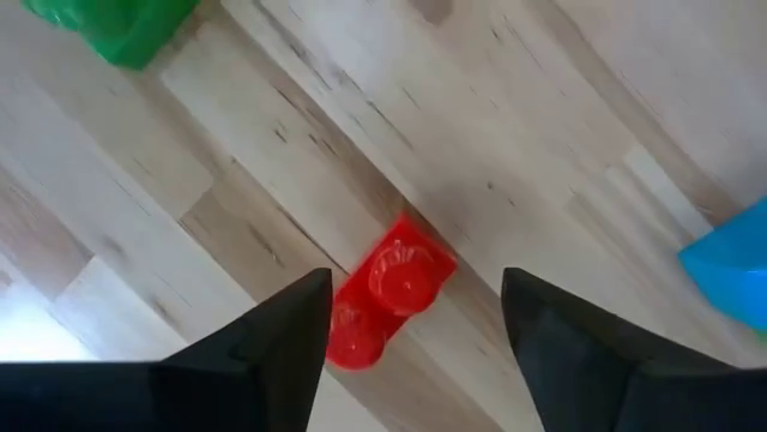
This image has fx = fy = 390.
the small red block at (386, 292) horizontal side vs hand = Left.
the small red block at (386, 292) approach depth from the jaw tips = 3 cm.
